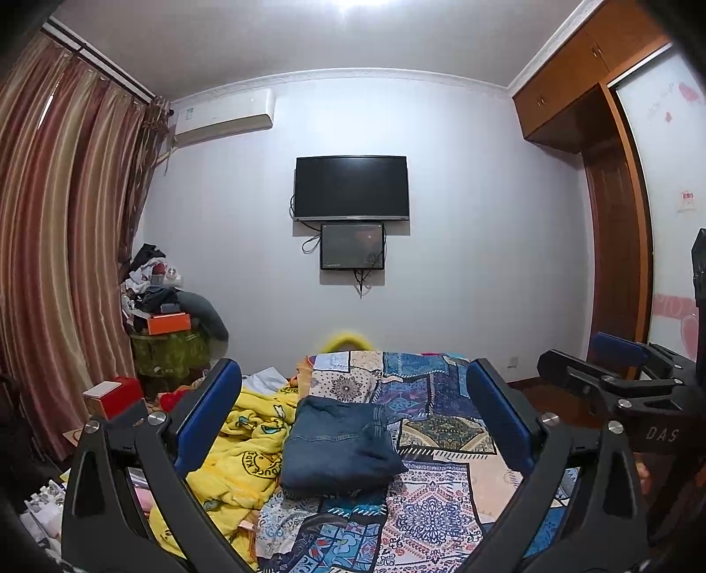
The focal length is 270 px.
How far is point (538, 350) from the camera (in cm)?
176.0
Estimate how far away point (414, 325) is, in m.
1.734
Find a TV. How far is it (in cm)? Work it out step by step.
Location: (336, 187)
Edge pixels: (294, 188), (408, 188)
Size in pixels = 408 − 294 = 114 px
Actual size ≈ 71.5 cm
Depth = focal length × actual size ÷ size in pixels = 270 × 71.5 ÷ 114 = 169.3 cm
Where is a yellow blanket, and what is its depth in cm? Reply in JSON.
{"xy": [236, 478], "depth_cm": 40.7}
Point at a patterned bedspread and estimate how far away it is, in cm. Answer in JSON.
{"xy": [447, 462], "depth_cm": 44.6}
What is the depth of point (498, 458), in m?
0.433
